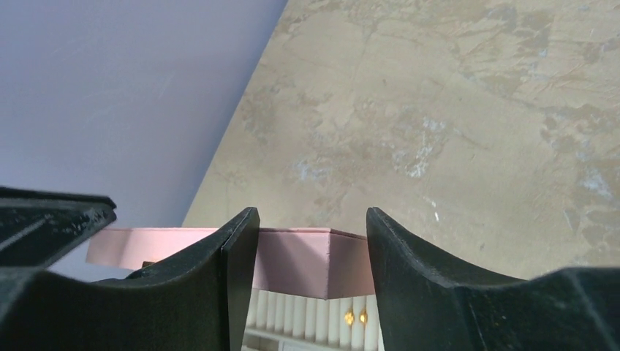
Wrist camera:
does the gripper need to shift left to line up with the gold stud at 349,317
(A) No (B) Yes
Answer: (A)
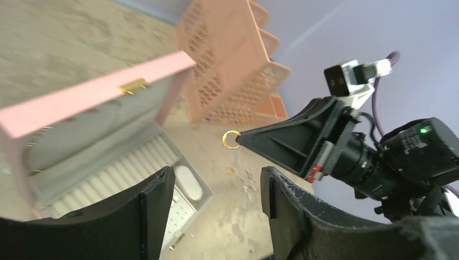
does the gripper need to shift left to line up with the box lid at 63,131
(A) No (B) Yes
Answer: (B)
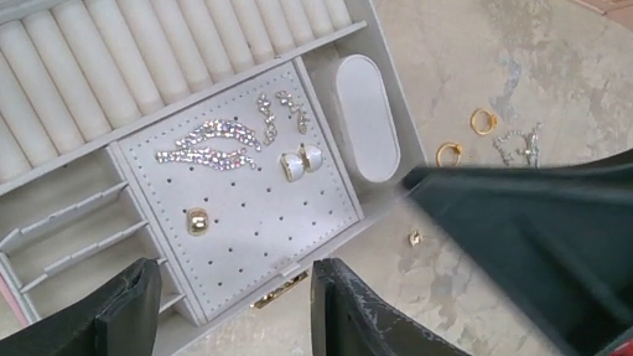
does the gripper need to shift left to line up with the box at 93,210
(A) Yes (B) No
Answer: (A)
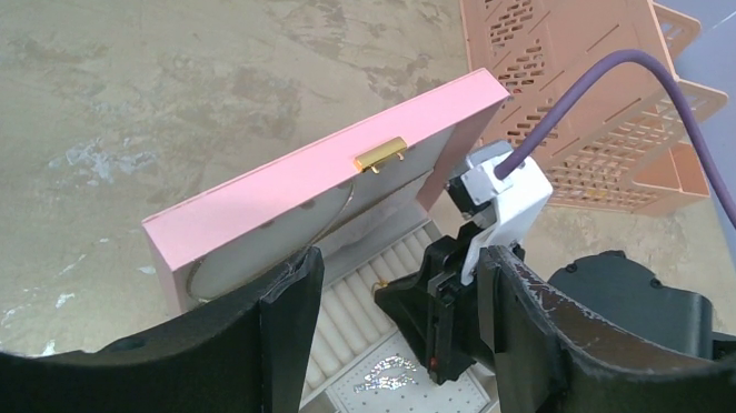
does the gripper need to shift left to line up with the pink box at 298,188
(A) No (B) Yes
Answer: (B)
